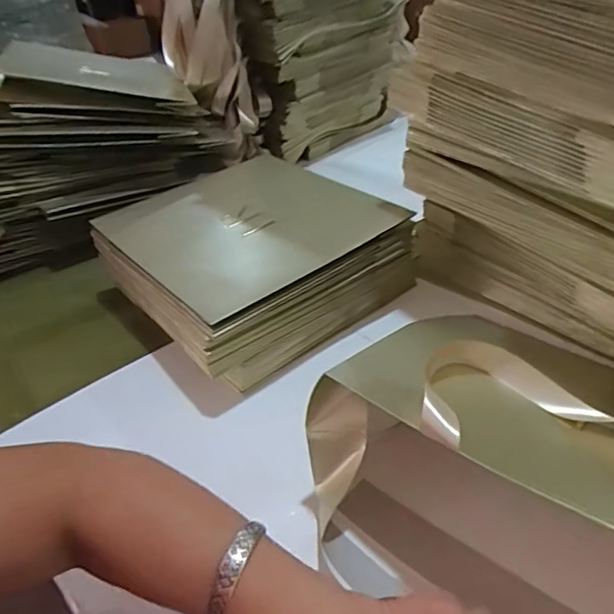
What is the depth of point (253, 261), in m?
0.63
